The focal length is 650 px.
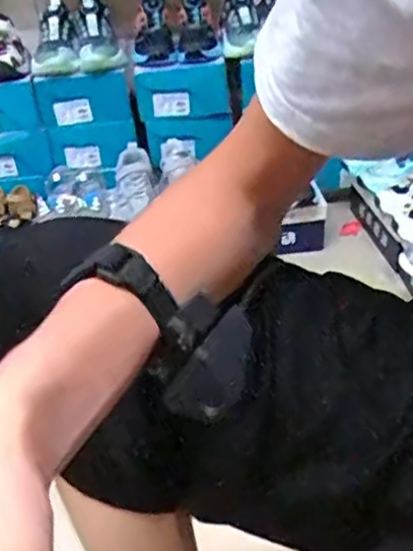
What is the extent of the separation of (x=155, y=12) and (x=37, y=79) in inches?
12.20

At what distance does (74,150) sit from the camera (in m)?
1.572

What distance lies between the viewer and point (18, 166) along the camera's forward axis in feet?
5.121

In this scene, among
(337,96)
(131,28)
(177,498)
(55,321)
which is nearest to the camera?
(55,321)

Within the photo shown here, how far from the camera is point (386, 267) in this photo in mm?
1513

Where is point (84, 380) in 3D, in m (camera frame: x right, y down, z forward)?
(-0.049, 0.043, 0.263)

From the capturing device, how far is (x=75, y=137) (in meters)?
1.566

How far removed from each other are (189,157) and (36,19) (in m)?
0.450

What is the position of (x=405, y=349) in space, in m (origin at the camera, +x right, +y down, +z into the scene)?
(0.145, 0.054, 0.475)

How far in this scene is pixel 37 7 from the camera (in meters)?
1.449

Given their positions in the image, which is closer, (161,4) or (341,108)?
(341,108)

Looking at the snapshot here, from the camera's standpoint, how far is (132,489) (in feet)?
1.488

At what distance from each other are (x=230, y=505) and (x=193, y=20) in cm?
124.2

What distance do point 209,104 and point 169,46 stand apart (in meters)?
0.151

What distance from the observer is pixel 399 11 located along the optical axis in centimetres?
29.6

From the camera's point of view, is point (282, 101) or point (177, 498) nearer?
point (282, 101)

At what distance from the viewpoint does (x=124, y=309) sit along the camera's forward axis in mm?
296

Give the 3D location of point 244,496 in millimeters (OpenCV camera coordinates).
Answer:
(28, 164, 475)

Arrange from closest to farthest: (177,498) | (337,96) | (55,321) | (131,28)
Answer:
(55,321) → (337,96) → (177,498) → (131,28)

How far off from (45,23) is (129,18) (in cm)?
18.4

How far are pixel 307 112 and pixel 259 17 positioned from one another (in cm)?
132.7

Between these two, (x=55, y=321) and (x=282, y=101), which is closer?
(x=55, y=321)

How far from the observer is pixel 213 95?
150.7 cm
